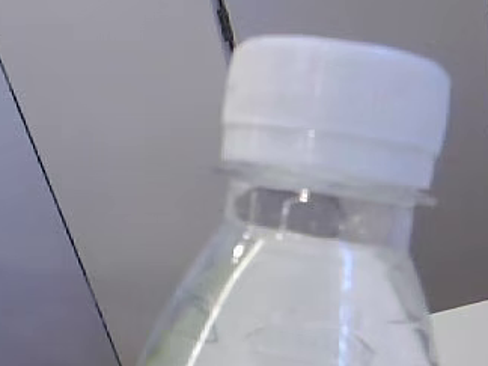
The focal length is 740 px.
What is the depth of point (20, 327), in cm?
142.3
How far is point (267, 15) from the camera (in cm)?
116.2
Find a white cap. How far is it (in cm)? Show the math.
Position in the image: (338, 109)
Endpoints: (226, 93), (444, 123)
Apparent size = √((444 − 226)² + (123 − 93)²) = 220 px
Physical size ≈ 3.1 cm
Distance from the camera = focal length × physical size / apparent size = 740 × 3.1 / 220 = 10.4 cm
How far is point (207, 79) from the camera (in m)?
1.208
